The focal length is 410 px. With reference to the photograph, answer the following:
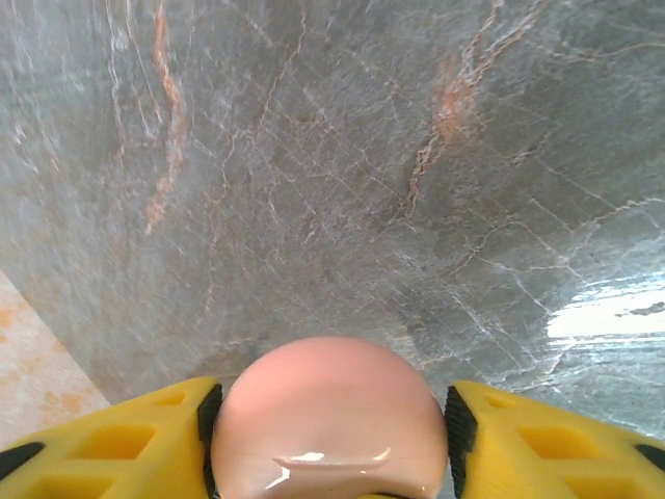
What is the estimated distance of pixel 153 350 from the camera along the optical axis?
0.316m

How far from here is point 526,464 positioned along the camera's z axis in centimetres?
6.0

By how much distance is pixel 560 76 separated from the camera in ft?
0.291

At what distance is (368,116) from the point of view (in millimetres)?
119

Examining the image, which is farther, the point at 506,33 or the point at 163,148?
the point at 163,148

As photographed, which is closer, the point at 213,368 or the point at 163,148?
the point at 163,148

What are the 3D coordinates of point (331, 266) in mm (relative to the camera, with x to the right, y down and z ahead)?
(-2, 8, 158)

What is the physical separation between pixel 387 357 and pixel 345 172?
0.067 meters

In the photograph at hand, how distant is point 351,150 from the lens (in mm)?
128

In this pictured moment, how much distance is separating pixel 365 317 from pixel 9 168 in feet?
0.971

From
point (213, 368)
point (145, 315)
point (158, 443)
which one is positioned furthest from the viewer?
point (145, 315)

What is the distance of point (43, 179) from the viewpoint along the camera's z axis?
0.271m

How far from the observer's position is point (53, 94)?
0.686ft

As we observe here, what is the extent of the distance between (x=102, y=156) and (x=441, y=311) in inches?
7.45

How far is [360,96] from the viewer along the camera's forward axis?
0.384 ft

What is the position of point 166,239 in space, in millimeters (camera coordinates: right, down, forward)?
(-92, -3, 218)

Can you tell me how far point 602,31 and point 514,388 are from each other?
0.109 meters

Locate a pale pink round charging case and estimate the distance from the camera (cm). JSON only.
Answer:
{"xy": [330, 421], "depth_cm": 7.6}
